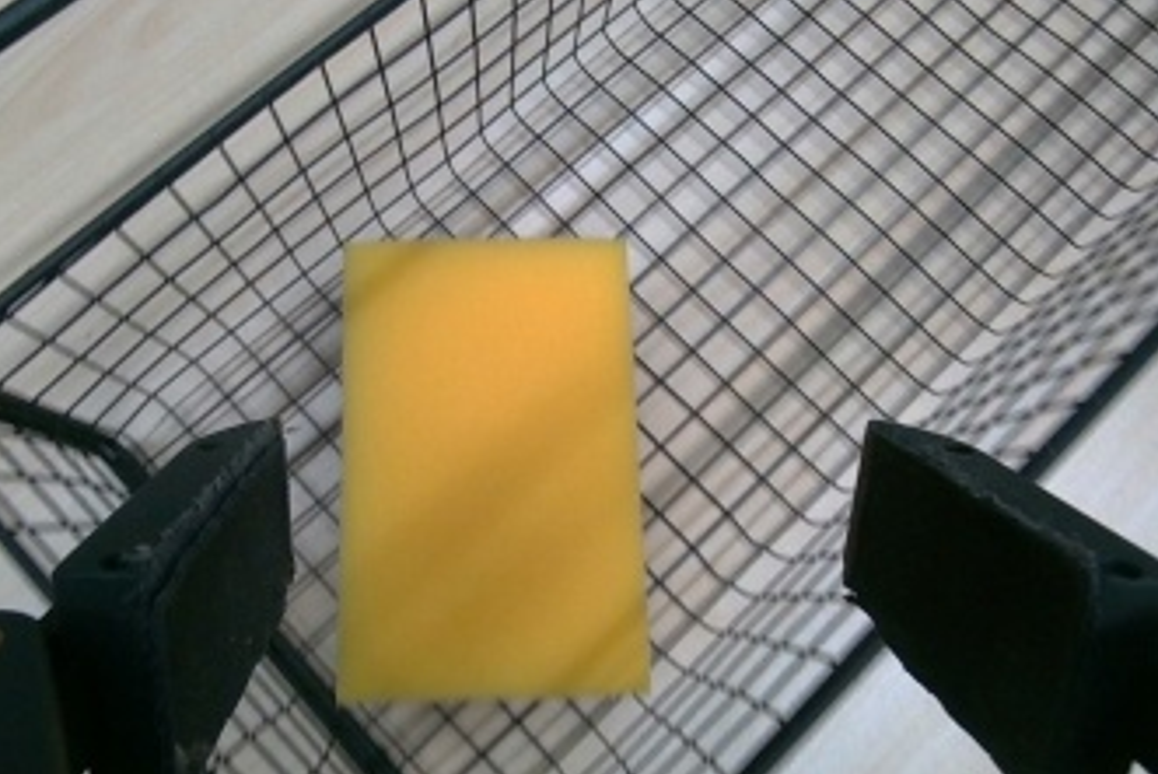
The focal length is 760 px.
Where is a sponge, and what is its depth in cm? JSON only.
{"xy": [488, 471], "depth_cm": 17.3}
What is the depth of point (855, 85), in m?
0.230
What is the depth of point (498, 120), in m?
0.225
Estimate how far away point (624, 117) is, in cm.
22.6
